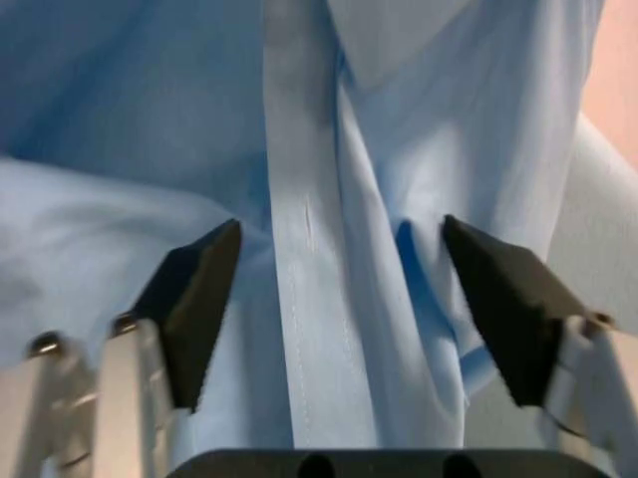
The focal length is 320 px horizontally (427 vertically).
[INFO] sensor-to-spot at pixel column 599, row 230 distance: 39.9 centimeters.
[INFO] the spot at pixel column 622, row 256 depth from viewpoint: 39.0 centimeters.
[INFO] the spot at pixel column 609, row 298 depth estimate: 38.8 centimeters.
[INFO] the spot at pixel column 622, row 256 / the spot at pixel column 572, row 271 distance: 5.2 centimeters.
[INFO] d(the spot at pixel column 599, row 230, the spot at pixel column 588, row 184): 4.6 centimeters.
